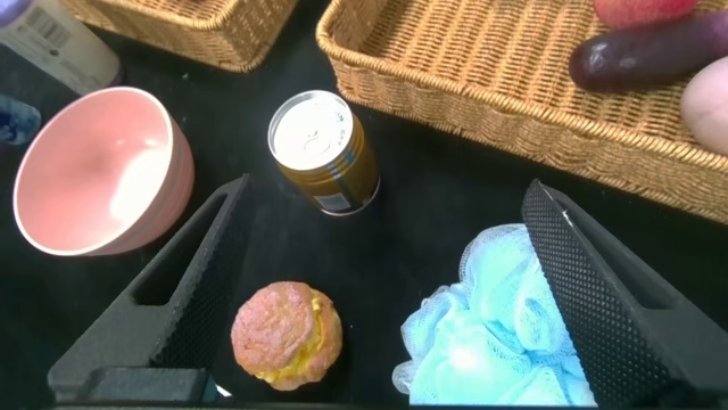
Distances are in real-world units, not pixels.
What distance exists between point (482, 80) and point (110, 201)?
37.0 centimetres

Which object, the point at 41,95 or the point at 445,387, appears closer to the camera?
the point at 445,387

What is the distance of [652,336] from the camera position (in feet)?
0.23

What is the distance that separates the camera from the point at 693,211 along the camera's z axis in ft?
0.84

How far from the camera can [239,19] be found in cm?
34.6

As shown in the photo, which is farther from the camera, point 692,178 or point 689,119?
point 689,119

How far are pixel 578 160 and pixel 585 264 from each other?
0.21 meters

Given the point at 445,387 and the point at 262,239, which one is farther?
the point at 262,239

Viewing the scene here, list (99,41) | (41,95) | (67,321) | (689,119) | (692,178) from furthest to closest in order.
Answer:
(41,95) → (99,41) → (67,321) → (689,119) → (692,178)

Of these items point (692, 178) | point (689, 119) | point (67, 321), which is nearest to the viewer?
point (692, 178)

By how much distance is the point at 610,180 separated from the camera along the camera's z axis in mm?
272

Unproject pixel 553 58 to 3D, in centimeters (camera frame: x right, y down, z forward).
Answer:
(16.6, -12.9, 31.6)

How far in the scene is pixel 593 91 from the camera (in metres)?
0.28

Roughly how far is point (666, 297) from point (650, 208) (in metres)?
0.24

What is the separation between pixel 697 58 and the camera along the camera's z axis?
0.26m

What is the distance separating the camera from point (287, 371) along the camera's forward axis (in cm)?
25.0

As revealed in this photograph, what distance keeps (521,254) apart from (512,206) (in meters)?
0.10

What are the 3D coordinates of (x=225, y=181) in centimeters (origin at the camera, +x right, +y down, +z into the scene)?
(-13.0, -2.6, 35.4)

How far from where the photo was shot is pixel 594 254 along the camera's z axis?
8.9cm

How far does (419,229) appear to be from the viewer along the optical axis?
0.982 feet

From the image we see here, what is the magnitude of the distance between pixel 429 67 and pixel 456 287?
215 mm

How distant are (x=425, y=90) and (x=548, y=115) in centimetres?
8.7

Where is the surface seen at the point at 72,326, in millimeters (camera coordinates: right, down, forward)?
(-267, 109, 338)
